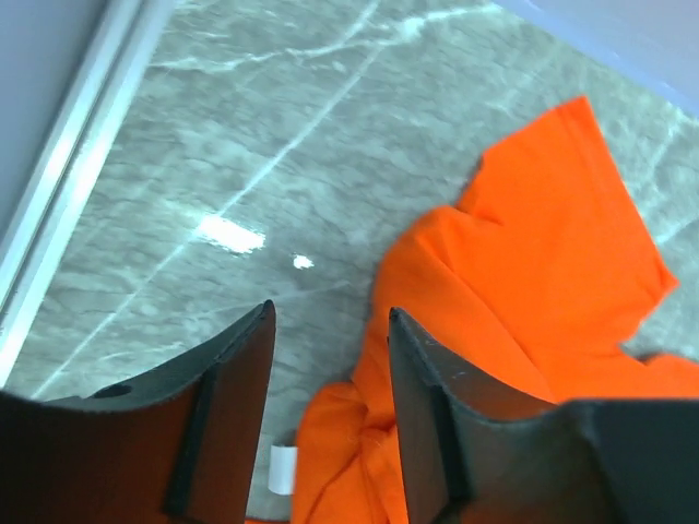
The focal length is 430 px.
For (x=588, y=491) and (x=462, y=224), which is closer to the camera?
(x=588, y=491)

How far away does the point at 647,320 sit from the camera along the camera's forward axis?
0.31m

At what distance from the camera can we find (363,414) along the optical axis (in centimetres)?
25.5

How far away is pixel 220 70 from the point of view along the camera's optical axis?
0.830ft

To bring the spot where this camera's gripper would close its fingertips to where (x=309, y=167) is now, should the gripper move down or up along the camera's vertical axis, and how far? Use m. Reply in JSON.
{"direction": "up", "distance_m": 0.078}

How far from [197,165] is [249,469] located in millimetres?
189

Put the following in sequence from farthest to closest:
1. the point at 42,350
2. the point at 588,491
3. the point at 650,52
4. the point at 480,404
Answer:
1. the point at 650,52
2. the point at 42,350
3. the point at 480,404
4. the point at 588,491

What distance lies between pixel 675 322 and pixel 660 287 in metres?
0.03

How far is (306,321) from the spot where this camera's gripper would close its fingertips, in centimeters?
11.8

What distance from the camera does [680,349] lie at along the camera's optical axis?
0.32 m

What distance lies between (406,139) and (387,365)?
14.2 centimetres

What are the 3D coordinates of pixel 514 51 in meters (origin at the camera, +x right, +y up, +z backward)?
(0.113, 0.144, -0.287)

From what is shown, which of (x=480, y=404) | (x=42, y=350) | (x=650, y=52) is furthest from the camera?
(x=650, y=52)

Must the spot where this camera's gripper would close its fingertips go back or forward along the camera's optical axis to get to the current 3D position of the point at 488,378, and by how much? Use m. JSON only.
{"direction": "back", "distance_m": 0.062}

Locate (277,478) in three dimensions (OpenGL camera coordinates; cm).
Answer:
(-4.1, -12.6, -25.1)

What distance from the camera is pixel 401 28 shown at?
0.27 meters

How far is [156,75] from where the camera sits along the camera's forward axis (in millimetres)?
247

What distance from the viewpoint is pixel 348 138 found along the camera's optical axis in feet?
0.88

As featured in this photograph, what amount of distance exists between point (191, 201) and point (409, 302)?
14.1cm

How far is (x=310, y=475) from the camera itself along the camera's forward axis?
0.25 metres

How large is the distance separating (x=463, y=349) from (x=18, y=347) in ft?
0.83

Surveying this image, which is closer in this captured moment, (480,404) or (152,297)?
(480,404)

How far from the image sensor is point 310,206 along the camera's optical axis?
10.38 inches

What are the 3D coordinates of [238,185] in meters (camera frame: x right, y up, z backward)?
(-0.065, 0.048, -0.256)

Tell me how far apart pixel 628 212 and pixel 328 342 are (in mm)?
229

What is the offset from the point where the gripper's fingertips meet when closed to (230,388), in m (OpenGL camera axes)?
(-0.021, -0.010, 0.053)

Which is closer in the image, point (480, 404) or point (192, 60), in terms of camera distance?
point (480, 404)
